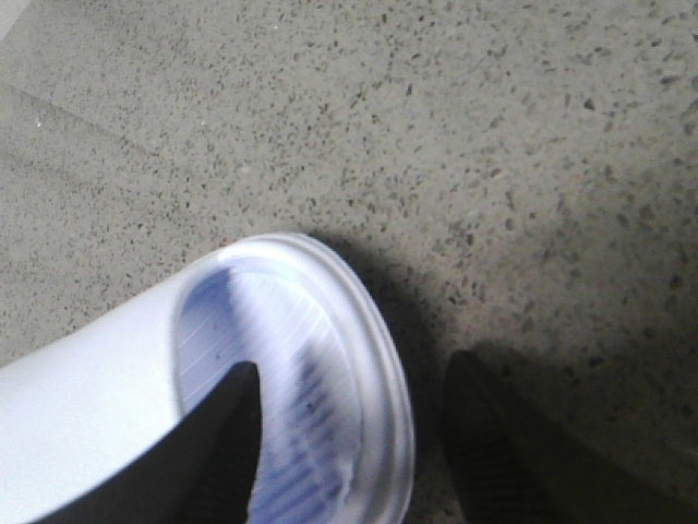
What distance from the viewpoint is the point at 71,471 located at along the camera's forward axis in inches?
4.94

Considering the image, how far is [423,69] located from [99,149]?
18.4cm

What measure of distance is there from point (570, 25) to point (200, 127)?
0.148 metres

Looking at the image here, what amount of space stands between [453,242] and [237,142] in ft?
0.344

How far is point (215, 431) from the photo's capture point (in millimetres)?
84

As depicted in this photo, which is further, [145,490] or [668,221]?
[668,221]

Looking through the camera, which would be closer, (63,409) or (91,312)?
(63,409)

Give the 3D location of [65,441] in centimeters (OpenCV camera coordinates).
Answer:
(-6.9, 4.6, 13.0)

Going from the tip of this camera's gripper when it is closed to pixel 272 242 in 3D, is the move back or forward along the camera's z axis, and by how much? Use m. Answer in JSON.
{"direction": "forward", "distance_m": 0.025}

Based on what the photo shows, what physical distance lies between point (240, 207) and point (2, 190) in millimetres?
218

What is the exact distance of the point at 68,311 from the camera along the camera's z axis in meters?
0.246

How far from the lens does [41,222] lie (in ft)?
0.938

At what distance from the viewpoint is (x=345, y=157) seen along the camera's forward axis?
17.1 cm

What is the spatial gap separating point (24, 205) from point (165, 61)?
4.93 inches

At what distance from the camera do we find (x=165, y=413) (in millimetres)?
123

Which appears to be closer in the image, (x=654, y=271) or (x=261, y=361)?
(x=654, y=271)

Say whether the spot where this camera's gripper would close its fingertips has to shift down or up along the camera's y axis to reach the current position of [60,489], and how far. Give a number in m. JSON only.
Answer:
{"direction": "down", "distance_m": 0.023}

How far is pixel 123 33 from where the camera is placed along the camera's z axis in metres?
0.289

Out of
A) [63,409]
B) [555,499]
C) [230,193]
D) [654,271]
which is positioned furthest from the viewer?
[230,193]

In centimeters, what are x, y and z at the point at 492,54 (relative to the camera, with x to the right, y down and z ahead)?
(3.8, -5.4, 14.9)

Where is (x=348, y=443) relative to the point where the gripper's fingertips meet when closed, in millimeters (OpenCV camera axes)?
(-2, 10, 0)

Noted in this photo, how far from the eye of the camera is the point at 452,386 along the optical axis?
10.7 centimetres

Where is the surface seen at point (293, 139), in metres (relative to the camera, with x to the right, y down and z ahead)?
(-0.021, -0.039, 0.188)

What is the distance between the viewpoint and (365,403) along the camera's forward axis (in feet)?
0.378

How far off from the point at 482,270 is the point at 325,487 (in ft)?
0.205

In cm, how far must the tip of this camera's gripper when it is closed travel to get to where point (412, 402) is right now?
2.3

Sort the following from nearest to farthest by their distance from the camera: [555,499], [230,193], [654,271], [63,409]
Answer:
[555,499], [654,271], [63,409], [230,193]
